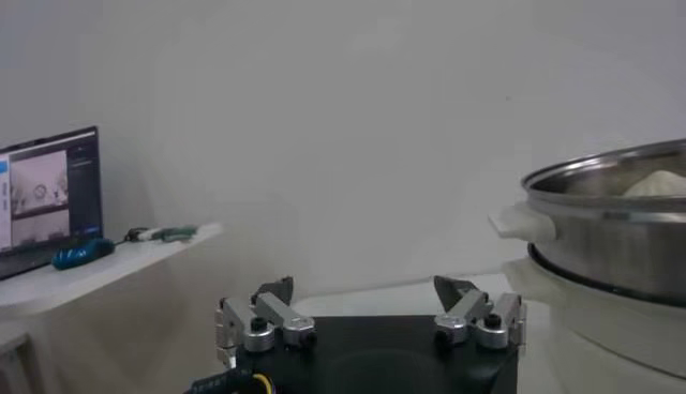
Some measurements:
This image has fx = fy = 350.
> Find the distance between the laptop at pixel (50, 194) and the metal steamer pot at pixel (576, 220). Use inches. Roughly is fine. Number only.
35
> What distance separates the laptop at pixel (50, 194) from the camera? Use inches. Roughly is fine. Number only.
27
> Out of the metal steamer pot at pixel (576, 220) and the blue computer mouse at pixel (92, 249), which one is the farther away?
blue computer mouse
